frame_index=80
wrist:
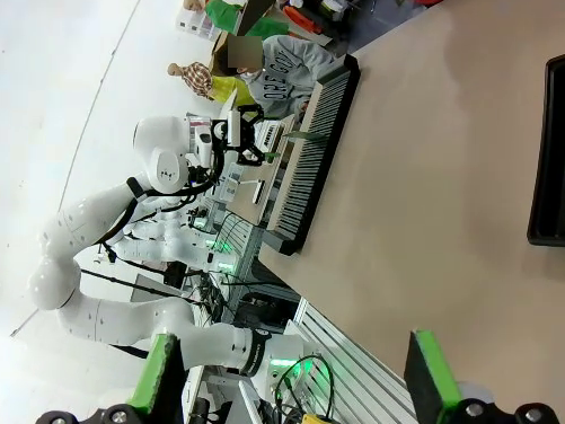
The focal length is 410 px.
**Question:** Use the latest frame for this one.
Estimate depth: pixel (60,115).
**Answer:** about 452 cm

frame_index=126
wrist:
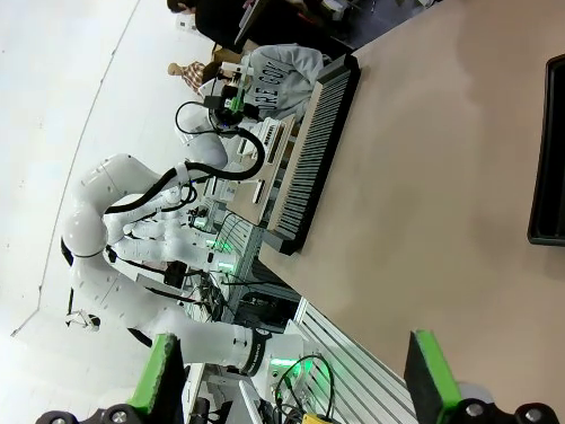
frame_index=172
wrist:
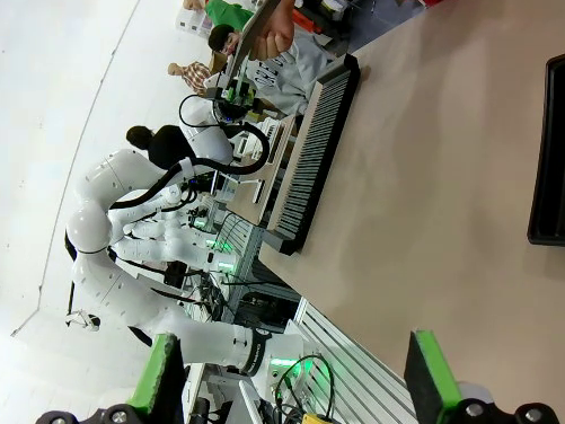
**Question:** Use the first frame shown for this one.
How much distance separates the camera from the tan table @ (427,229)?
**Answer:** about 50 cm

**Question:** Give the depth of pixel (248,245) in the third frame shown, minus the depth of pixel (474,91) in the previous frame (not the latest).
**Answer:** 162 cm

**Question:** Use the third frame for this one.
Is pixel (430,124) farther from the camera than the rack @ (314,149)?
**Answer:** no

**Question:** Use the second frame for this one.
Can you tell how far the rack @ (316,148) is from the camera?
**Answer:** about 95 cm

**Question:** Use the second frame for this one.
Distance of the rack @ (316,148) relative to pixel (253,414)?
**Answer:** about 76 cm

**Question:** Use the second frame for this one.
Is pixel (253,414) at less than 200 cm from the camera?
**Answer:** yes

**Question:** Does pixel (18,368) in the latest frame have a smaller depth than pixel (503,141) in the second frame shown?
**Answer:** no

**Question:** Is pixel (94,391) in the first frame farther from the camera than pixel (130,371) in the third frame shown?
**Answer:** no

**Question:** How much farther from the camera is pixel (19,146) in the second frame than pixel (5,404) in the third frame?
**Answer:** 163 cm

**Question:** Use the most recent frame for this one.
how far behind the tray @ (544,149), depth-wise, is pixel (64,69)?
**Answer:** about 412 cm

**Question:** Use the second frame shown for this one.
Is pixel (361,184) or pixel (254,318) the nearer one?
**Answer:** pixel (361,184)

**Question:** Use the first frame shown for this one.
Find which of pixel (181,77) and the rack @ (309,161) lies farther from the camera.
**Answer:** pixel (181,77)

